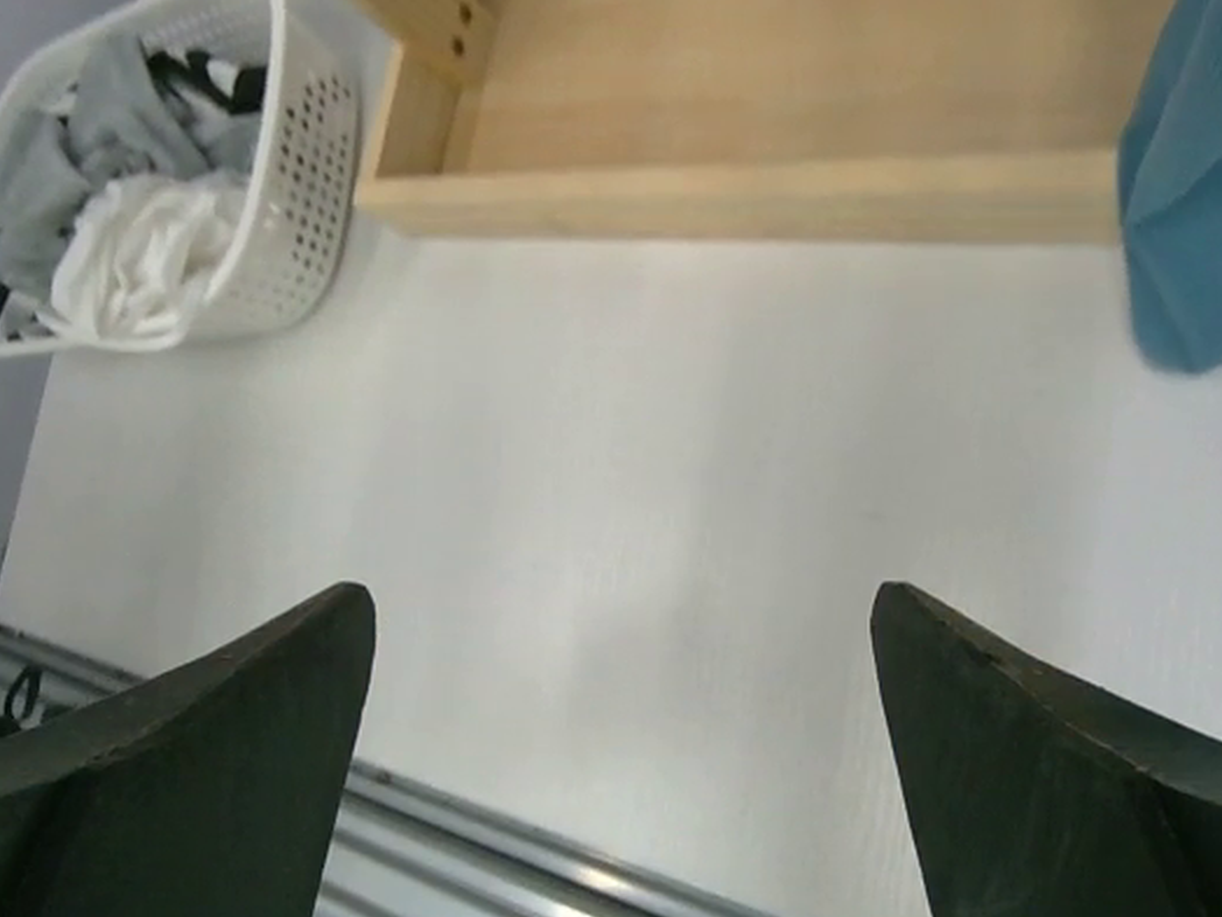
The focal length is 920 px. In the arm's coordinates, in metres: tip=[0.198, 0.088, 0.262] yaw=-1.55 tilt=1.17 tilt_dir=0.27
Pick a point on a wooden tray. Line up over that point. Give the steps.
Wooden tray: at (623, 66)
Spot straight below the gripper: (952, 640)
Error right in the image: about -0.150 m
Error up in the image: about 0.309 m
Image right, in the arm's axes = (cos(yaw), sin(yaw)) = (cos(-1.55), sin(-1.55)) = (0.021, -1.000)
Image up, in the arm's axes = (-sin(yaw), cos(yaw)) = (1.000, 0.021)
Move = error right * image right + error up * image up = -0.150 * (0.021, -1.000) + 0.309 * (1.000, 0.021) = (0.306, 0.156) m
Target = tip + move = (0.198, 0.088) + (0.306, 0.156) = (0.504, 0.244) m
Distance to move = sqrt(0.306^2 + 0.156^2) = 0.343 m
Lined up to begin with (within 0.02 m)? 0.343 >= 0.02, so no
